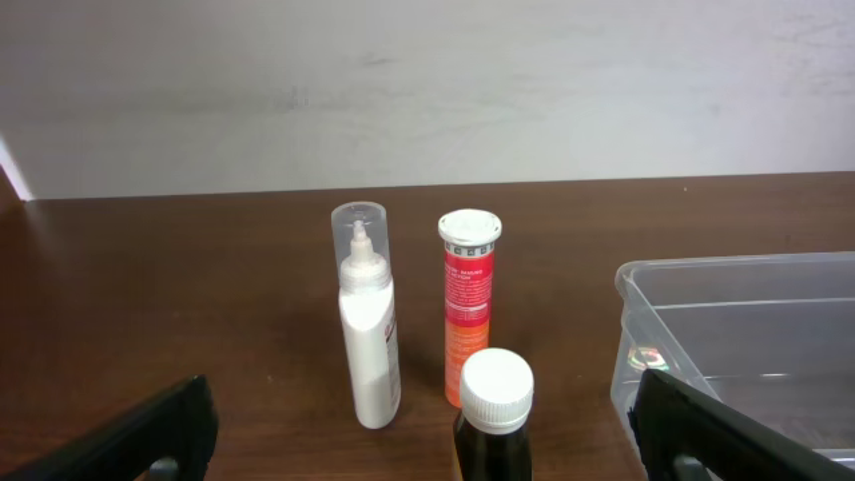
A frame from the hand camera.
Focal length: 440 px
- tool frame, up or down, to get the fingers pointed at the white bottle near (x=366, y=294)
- Down.
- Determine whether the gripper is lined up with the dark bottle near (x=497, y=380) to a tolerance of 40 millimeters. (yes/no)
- No.
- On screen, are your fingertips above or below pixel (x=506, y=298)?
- Below.
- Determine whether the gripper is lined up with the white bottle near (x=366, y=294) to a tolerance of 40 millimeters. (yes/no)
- No.
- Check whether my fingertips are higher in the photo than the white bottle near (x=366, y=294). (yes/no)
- No.
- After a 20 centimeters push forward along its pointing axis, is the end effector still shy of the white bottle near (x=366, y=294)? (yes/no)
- No.
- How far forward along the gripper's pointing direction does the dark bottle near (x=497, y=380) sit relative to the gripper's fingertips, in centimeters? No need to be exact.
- 6 centimeters.
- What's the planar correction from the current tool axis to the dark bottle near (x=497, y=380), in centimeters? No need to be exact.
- Right 3 centimeters, then down 6 centimeters.
